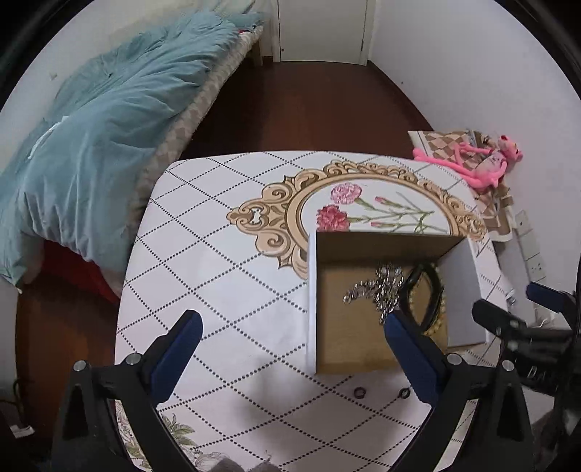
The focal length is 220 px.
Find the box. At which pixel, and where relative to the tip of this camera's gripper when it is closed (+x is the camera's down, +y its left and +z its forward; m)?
(311, 291), offset (-0.001, -0.015, 0.036)

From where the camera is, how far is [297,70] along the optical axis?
1479 millimetres

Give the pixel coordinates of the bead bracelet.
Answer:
(438, 320)

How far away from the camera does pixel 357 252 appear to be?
0.223m

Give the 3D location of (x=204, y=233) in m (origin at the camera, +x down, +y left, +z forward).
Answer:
(-0.017, 0.113, 0.271)

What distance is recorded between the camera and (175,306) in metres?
0.229

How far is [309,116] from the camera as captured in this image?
1.118m

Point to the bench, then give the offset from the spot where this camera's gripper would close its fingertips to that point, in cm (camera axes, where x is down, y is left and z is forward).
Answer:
(225, 291), offset (1.5, 7.4, 10.8)

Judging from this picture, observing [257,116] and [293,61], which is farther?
[293,61]

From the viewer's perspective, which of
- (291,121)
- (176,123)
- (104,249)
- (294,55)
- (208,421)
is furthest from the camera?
(294,55)

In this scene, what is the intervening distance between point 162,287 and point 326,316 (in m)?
0.198

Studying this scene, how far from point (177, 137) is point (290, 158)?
10.96 inches

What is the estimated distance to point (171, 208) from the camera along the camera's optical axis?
290mm

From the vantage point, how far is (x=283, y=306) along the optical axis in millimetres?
231

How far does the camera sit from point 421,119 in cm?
105.6

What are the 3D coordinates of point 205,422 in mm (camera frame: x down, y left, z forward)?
(189, 94, 171)

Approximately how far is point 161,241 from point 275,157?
210 millimetres

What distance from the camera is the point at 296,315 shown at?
8.93 inches

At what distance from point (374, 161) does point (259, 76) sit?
172.8 cm

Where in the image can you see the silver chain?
(378, 288)

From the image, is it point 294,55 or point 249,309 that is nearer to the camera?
point 249,309
